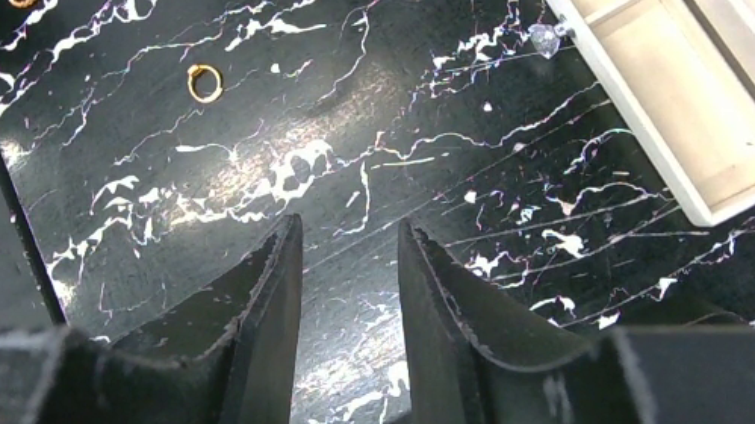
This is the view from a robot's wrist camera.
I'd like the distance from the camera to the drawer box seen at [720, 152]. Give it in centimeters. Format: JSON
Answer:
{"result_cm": 28}
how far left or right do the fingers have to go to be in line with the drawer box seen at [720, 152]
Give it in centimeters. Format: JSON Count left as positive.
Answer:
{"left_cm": -18}
